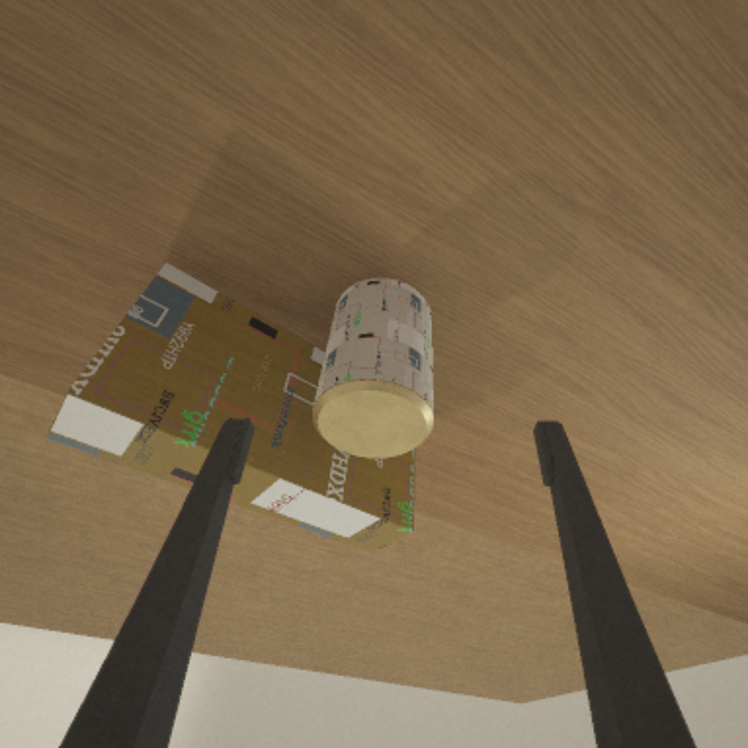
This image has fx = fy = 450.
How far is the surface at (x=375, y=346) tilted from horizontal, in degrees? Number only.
90
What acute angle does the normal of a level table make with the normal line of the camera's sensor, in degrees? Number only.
46
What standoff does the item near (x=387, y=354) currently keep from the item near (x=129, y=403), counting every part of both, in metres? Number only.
0.027
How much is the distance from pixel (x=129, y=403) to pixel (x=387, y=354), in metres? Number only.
0.145
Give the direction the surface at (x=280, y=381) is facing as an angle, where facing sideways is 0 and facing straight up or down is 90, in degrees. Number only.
0
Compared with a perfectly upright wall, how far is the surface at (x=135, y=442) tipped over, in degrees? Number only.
90
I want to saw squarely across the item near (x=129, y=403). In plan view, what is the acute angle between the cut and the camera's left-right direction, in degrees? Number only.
57
